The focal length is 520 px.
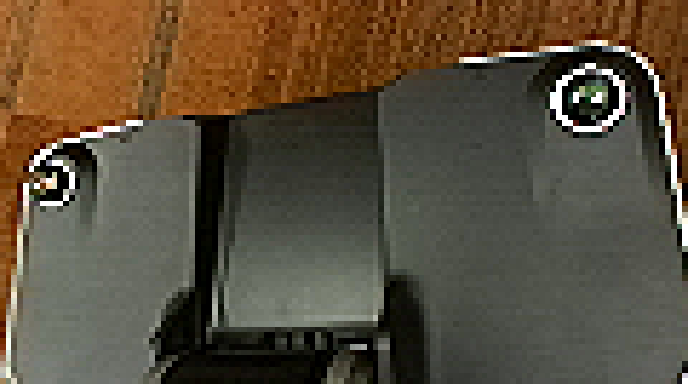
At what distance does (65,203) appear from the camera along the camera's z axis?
0.572m

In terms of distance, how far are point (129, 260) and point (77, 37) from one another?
576mm

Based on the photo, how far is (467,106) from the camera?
43.4 centimetres

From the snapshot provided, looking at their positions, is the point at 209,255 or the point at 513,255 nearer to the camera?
the point at 513,255

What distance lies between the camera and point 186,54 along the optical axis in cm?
86.6

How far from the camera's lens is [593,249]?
38.3cm

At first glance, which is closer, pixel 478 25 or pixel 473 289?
pixel 473 289

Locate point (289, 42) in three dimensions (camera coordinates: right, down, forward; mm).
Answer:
(-80, -224, 801)

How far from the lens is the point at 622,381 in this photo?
36.3 cm

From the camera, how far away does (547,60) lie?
0.420 metres

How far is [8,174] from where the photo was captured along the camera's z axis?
37.50 inches

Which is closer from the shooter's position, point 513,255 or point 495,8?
point 513,255

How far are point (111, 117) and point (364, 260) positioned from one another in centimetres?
62.9

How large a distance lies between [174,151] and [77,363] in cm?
23.5

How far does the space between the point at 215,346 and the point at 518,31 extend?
0.539 metres

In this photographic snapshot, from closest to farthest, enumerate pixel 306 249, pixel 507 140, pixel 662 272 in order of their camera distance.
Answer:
1. pixel 662 272
2. pixel 507 140
3. pixel 306 249

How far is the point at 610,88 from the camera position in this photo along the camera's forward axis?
399 mm

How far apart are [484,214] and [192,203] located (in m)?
0.284

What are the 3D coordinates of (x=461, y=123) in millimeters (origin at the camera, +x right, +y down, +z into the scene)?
(99, -58, 434)

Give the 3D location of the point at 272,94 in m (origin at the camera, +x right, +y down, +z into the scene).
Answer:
(-0.107, -0.147, 0.805)

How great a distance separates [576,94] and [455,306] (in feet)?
0.641

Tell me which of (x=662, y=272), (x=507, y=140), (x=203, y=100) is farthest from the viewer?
(x=203, y=100)

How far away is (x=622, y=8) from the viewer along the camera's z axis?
639mm
